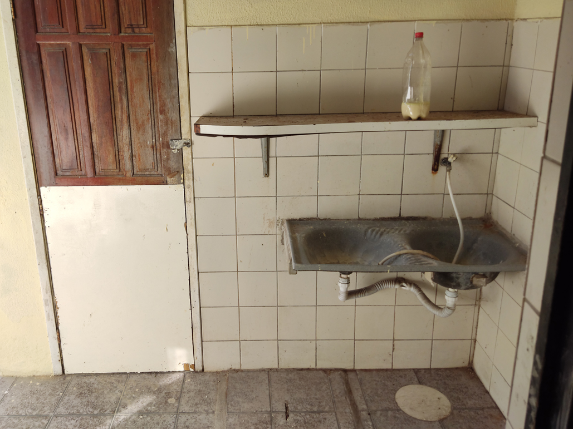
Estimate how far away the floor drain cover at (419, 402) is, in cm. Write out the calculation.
Edges: (395, 393), (450, 411)
Physical size ≈ 28.1 cm
Apparent size = sqrt((450 - 395)^2 + (411 - 393)^2) = 58 px
Focal length ≈ 480 px
Depth = focal length * physical size / apparent size = 480 * 28.1 / 58 = 232.6 cm
